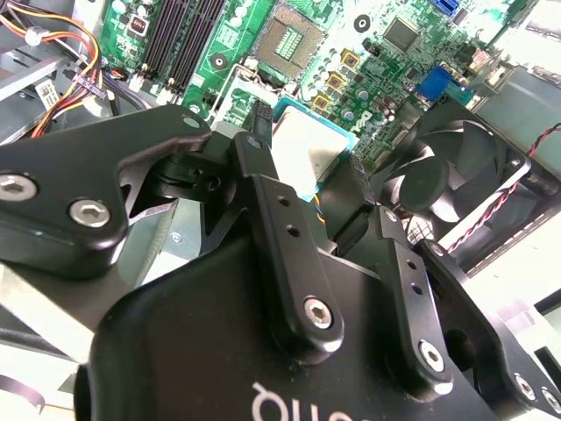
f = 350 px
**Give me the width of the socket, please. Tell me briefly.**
Maybe 35 mm.

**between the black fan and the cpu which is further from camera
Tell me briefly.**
the black fan

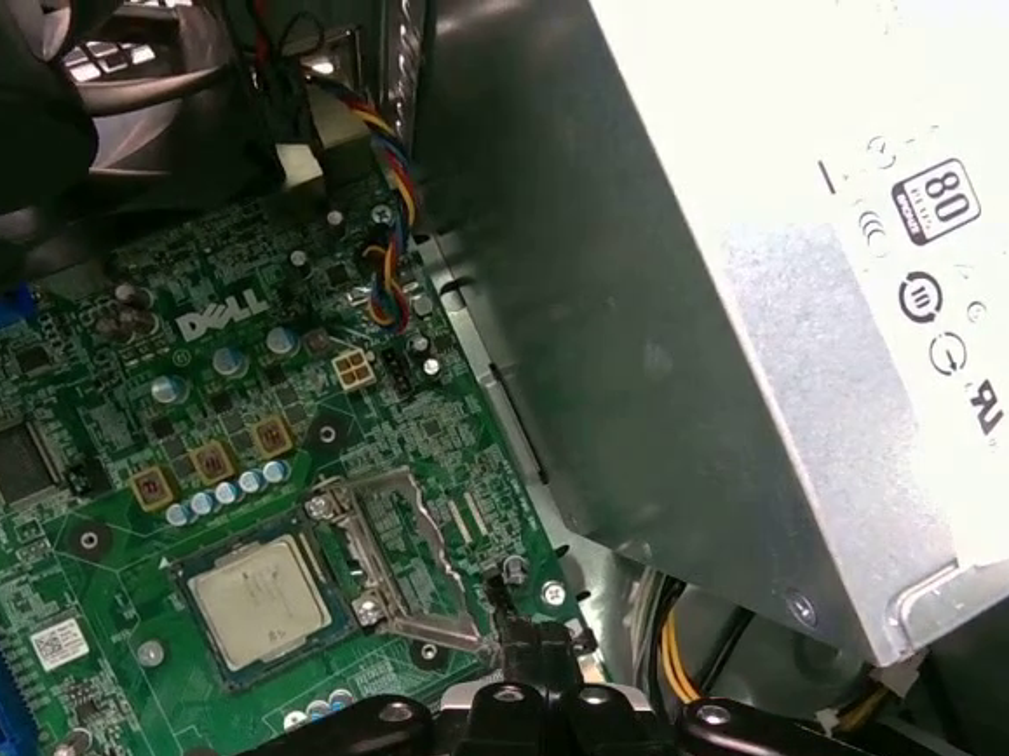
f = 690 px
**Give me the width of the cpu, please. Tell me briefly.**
Maybe 33 mm.

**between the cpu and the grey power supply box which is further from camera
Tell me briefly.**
the cpu

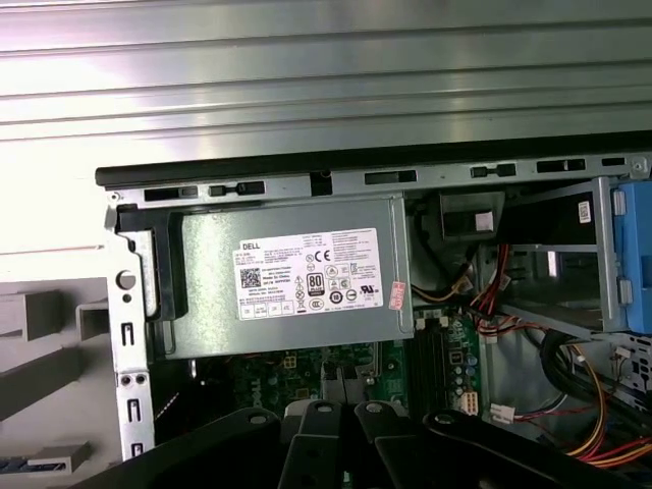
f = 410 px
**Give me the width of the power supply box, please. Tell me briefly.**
Maybe 76 mm.

